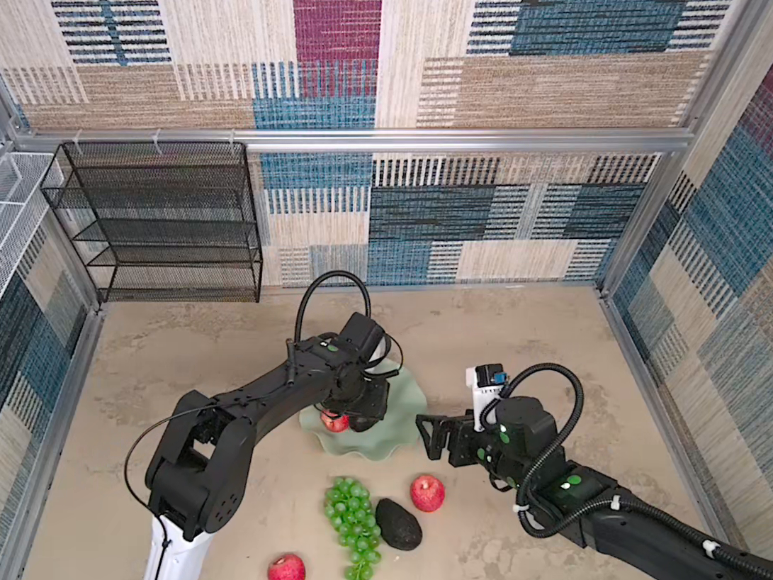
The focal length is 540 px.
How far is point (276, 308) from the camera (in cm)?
120.3
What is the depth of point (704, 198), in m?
0.949
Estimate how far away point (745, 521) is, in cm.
87.6
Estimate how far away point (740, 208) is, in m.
0.865
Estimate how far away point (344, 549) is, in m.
0.849
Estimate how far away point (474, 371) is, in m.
0.761
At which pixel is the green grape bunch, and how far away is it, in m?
(351, 512), 0.868 m
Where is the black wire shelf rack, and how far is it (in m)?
(152, 222), 1.129 m
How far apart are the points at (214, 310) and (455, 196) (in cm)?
57.3
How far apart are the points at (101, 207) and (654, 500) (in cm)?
116.0
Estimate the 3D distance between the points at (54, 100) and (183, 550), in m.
0.782
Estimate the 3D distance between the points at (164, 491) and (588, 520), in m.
0.455
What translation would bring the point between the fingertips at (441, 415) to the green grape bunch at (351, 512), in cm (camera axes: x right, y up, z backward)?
-14.3, -15.9, -1.5
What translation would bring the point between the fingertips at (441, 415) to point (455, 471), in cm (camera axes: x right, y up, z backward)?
4.5, -11.3, -9.9
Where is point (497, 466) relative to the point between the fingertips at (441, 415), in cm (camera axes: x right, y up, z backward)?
4.3, -4.8, 14.5
